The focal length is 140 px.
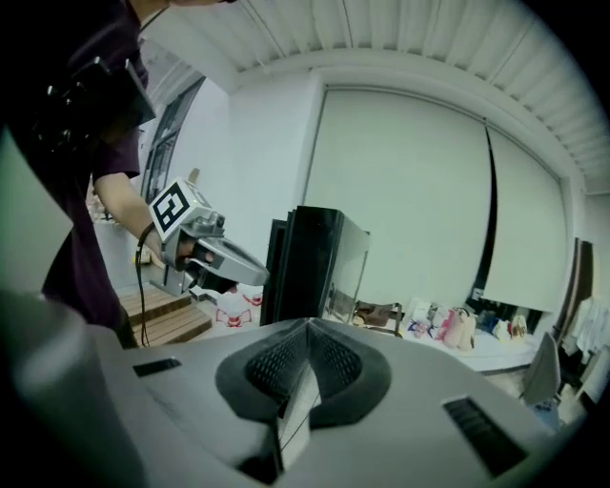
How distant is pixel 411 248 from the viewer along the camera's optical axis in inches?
39.86

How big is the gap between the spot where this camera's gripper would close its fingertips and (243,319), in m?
0.840

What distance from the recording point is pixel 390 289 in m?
1.076

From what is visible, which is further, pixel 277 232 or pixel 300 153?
pixel 300 153

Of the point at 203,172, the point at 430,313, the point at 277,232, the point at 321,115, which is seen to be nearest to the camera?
the point at 277,232

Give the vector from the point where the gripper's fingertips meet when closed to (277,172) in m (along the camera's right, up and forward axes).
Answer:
(-0.237, 0.657, 0.980)

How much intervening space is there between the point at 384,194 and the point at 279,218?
856 millimetres

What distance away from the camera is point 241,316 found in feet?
2.524

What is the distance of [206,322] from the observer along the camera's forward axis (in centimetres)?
112.5

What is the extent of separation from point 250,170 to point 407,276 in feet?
5.431

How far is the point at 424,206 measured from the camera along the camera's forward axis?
0.949m

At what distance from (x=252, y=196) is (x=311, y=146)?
689mm

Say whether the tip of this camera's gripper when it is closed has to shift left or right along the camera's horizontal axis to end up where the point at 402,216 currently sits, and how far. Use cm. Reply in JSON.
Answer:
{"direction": "right", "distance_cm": 75.8}

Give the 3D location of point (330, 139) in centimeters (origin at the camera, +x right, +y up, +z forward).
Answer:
(19.9, 94.3, 109.9)

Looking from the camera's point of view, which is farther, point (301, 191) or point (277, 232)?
point (301, 191)

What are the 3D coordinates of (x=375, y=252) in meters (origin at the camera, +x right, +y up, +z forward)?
(0.540, -0.049, 1.095)

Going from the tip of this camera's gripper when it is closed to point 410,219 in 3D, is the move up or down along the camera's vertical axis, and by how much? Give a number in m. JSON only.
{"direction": "up", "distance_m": 0.262}

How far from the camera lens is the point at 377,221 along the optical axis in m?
1.068

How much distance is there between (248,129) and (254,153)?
350 millimetres

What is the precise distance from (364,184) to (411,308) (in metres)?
1.088

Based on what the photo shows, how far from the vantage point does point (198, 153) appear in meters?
1.427

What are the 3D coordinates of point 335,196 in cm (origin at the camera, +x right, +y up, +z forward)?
(22.4, 40.6, 114.2)

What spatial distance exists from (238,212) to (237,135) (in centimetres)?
84.9

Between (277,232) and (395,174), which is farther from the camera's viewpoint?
(395,174)

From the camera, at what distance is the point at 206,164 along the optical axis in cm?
138.0

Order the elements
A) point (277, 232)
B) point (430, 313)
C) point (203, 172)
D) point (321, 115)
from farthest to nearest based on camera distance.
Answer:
point (203, 172) > point (321, 115) > point (430, 313) > point (277, 232)

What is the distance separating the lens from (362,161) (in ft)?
3.439
